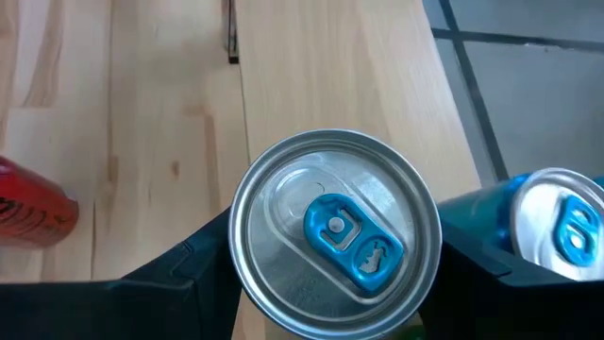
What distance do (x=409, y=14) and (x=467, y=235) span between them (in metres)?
0.301

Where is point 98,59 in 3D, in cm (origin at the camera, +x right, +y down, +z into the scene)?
(-25.2, -13.6, 38.0)

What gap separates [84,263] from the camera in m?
0.307

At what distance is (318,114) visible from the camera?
25.2 cm

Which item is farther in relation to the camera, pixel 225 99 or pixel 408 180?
pixel 225 99

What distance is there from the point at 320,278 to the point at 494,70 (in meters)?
2.107

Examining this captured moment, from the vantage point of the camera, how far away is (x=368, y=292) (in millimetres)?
68

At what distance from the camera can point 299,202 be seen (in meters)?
0.076

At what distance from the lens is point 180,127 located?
1.232 feet

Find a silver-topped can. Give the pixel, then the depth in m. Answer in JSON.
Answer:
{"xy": [336, 231], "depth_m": 0.071}

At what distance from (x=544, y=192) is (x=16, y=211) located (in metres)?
0.318

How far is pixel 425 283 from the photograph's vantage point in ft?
0.232

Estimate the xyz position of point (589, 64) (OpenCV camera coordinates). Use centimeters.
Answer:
(185.3, -66.8, 195.2)

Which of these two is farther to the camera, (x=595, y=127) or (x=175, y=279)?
(x=595, y=127)

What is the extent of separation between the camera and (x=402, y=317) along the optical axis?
6.7 cm

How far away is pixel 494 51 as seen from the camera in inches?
71.15

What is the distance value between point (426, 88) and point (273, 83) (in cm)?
14.4

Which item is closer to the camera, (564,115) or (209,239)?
(209,239)
